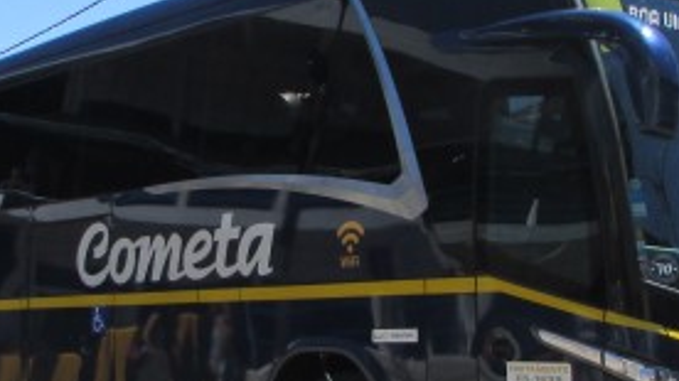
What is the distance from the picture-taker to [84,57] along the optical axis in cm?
1168

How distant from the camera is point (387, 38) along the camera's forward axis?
8.62 metres

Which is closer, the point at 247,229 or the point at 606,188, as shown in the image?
the point at 606,188

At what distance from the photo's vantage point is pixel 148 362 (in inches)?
407

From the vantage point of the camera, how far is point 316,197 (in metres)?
8.97

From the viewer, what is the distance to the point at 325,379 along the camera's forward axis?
8.81 metres

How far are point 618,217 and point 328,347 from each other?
2.25m

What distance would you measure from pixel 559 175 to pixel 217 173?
10.1 ft

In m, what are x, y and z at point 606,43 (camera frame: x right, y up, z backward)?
(1.37, 0.76, -7.35)

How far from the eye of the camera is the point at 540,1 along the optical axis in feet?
25.7

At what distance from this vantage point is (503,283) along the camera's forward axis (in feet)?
25.4

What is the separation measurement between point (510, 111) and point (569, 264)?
0.95 metres

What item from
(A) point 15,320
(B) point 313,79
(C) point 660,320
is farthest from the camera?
(A) point 15,320

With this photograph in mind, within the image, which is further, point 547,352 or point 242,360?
point 242,360

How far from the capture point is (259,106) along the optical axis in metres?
9.58

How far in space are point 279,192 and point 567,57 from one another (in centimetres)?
246

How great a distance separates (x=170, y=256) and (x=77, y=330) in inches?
58.4

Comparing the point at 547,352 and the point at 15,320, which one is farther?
the point at 15,320

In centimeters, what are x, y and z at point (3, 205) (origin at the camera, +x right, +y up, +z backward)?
(-293, -13, -1254)

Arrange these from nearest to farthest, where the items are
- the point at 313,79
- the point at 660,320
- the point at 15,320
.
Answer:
the point at 660,320 → the point at 313,79 → the point at 15,320

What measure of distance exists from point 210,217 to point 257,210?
57 cm

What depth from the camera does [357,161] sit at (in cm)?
871

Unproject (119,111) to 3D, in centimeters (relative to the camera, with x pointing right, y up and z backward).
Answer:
(-171, 61, -1113)
